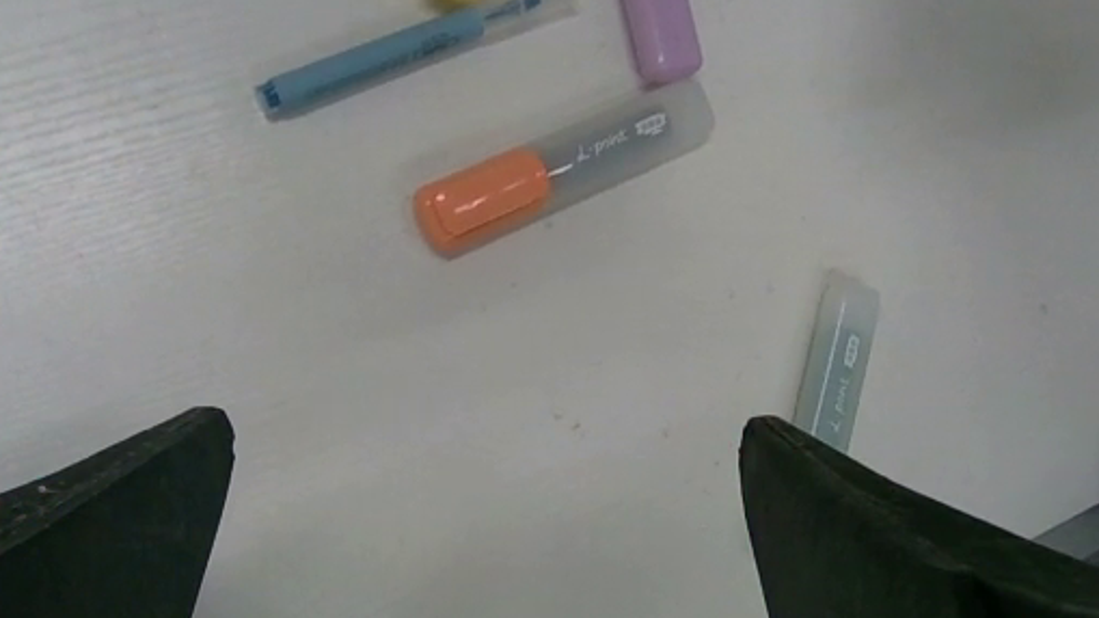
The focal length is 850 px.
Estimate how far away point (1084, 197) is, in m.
0.379
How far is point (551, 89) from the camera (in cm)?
30.5
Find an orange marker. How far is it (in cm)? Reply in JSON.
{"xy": [482, 195], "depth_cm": 28.0}
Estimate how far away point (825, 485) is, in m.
0.109
